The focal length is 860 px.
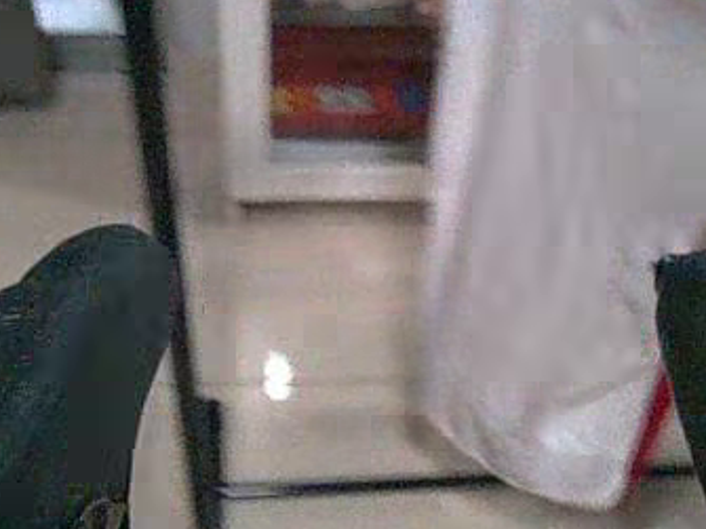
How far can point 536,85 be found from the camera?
54.8 centimetres

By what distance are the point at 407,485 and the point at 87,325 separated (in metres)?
0.858

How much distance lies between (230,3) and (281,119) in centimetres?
20.6

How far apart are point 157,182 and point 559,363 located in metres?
0.346

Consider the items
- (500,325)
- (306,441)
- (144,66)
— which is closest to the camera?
(144,66)

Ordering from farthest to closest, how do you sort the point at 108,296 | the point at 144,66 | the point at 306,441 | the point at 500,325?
the point at 306,441 → the point at 500,325 → the point at 144,66 → the point at 108,296

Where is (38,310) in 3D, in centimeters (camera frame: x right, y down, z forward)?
(-2.8, 0.4, 7.7)

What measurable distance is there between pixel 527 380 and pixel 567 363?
43 millimetres

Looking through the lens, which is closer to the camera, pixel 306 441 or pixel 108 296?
pixel 108 296

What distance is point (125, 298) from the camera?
87 mm

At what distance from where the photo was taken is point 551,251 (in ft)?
2.020

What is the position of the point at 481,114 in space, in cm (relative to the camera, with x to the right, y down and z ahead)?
(8.8, -10.4, 58.9)

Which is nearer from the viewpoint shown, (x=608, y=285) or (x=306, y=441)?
(x=608, y=285)

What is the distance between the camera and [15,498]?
63mm

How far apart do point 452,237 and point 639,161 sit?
0.175 metres

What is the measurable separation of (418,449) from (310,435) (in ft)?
0.382

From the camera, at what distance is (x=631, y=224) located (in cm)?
57.2

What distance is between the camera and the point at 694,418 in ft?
0.307

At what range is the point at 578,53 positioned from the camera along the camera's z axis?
1.710 ft

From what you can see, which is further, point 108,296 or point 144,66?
point 144,66

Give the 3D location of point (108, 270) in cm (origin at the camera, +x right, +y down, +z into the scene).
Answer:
(-2.5, 0.1, 8.7)

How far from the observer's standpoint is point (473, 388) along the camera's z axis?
759 mm

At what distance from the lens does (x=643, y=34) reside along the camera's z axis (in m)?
0.493
